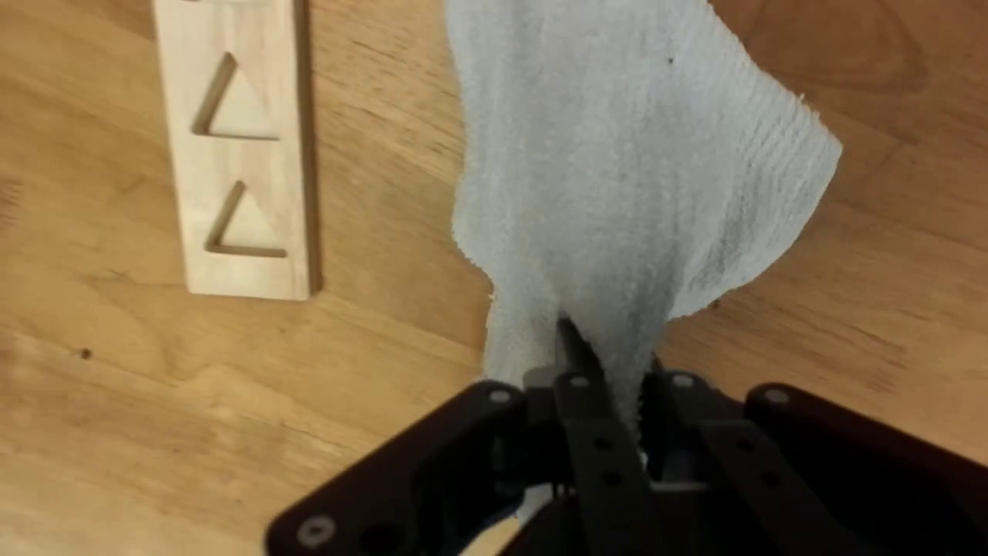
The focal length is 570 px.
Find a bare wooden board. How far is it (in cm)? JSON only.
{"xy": [235, 74], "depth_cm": 22.8}
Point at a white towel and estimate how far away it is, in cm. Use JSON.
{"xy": [650, 164], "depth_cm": 14.1}
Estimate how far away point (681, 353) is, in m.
0.259
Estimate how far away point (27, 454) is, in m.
0.295
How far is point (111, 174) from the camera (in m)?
0.248
